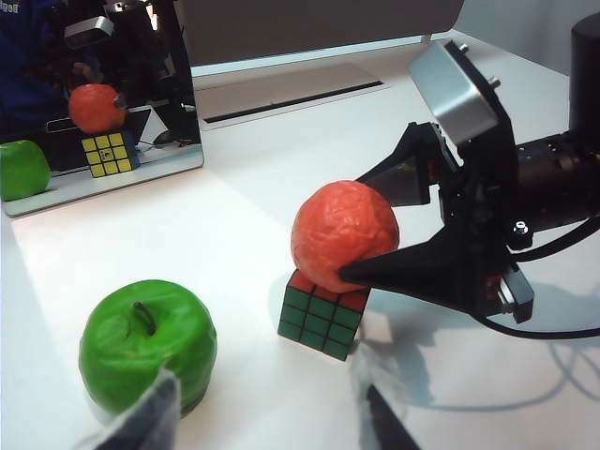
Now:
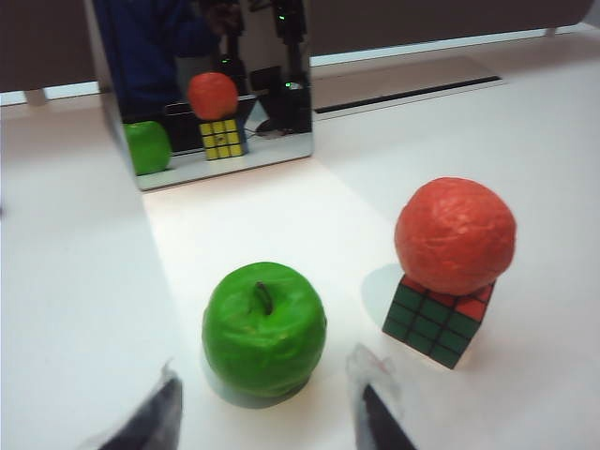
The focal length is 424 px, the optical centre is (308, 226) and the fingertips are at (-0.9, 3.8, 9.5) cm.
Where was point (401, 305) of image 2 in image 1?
[291, 306]
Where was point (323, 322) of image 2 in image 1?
[212, 334]
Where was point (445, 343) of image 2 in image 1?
[335, 337]
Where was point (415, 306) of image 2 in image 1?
[304, 305]
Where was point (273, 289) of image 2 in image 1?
[155, 307]
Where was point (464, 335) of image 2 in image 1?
[350, 327]
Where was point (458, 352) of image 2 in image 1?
[347, 344]
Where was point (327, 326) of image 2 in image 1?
[217, 337]
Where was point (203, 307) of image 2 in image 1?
[80, 337]
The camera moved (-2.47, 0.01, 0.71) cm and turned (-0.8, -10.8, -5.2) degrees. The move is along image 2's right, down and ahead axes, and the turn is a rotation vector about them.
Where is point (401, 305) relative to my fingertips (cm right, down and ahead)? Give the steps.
Same point in image 1: (291, 306)
Lens distortion: small
Without the rotation = (291, 306) rotated by (0.8, 10.8, 5.2) degrees = (364, 302)
Disparity in x = 364 - 401 = -37 px
Pixels from centre = 364 - 308 = 56 px
Depth = (focal length * move right - pixels from centre * move ahead) / disparity = (424 * (-2.47) - 56 * 0.71) / (-37) = (-1047.28 - 39.76) / (-37) = -1087.04 / (-37) = 29.4 cm
Right of the camera = (x - centre x) * depth / focal length = (401 - 308) * 29.4 / 424 = 6.4 cm
Down from the camera = (y - centre y) * depth / focal length = (305 - 226) * 29.4 / 424 = 5.5 cm
Offset = (right, down, depth) - fingertips = (6.4, 5.5, 29.4) - (-0.9, 3.8, 9.5) = (7.3, 1.7, 19.9) cm
Is that point where the fingertips would close? no
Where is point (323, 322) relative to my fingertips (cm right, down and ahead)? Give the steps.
Same point in image 1: (212, 334)
Lens distortion: small
Without the rotation = (212, 334) rotated by (0.8, 10.8, 5.2) degrees = (285, 320)
Disparity in x = 285 - 323 = -38 px
Pixels from centre = 285 - 308 = -23 px
Depth = (focal length * move right - pixels from centre * move ahead) / disparity = (424 * (-2.47) - (-23) * 0.71) / (-38) = (-1047.28 - (-16.33)) / (-38) = -1030.95 / (-38) = 27.1 cm
Right of the camera = (x - centre x) * depth / focal length = (323 - 308) * 27.1 / 424 = 1.0 cm
Down from the camera = (y - centre y) * depth / focal length = (322 - 226) * 27.1 / 424 = 6.1 cm
Offset = (right, down, depth) - fingertips = (1.0, 6.1, 27.1) - (-0.9, 3.8, 9.5) = (1.9, 2.3, 17.6) cm
Is that point where the fingertips would close? no
